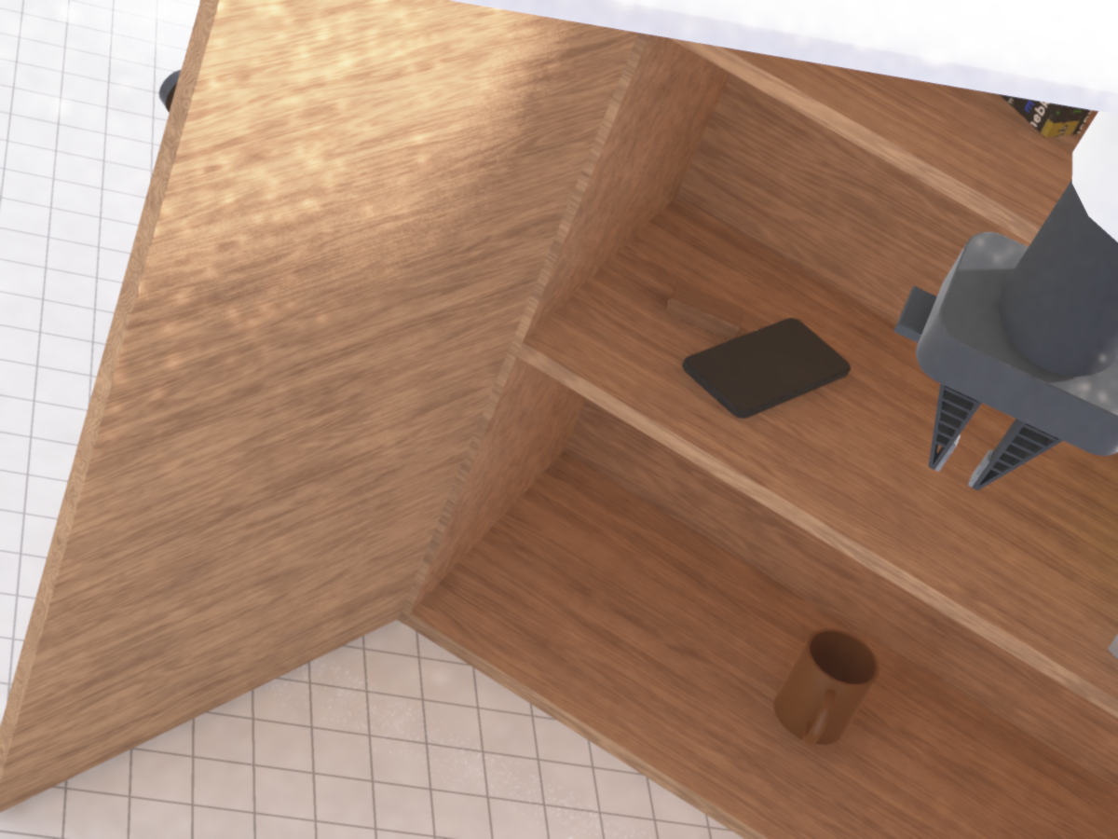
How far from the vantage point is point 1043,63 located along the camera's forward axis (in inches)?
21.34

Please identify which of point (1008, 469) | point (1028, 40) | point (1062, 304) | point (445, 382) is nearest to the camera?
point (1028, 40)

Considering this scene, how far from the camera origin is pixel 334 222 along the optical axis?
154.7 centimetres

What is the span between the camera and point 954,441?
2.809 feet

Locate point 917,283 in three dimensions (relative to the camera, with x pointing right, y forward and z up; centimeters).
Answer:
(30.4, 201.6, 11.5)

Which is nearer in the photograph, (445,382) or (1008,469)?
(1008,469)

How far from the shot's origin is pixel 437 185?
5.289ft

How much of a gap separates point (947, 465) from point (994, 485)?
41 mm

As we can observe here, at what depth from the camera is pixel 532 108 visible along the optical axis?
5.370ft

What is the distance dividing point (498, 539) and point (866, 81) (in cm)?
63.1

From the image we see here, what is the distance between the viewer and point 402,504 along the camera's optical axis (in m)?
1.895

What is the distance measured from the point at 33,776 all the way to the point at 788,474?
609 mm

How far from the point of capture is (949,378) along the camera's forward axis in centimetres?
79.4

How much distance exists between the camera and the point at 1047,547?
1869 millimetres

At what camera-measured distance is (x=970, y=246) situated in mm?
799

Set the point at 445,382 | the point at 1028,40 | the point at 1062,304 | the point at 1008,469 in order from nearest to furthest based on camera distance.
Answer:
the point at 1028,40 → the point at 1062,304 → the point at 1008,469 → the point at 445,382

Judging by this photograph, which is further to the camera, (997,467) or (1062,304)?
(997,467)

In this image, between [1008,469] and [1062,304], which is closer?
[1062,304]

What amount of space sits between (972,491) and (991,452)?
1.046 meters

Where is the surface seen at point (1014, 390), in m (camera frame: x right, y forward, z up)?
(0.150, 0.786, 0.010)

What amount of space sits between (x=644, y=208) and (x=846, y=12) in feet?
4.961

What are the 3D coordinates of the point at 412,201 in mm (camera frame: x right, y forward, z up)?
(-99, 1602, 146)

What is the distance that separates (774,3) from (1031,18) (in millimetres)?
90
